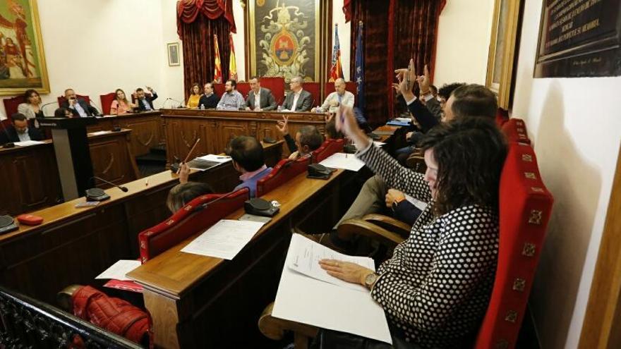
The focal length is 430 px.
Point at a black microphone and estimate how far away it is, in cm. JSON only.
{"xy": [111, 183], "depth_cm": 281.3}
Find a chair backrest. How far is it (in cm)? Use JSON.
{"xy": [189, 221], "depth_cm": 200.7}
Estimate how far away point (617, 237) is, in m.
1.056
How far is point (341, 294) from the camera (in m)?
1.672
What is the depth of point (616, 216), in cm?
106.1
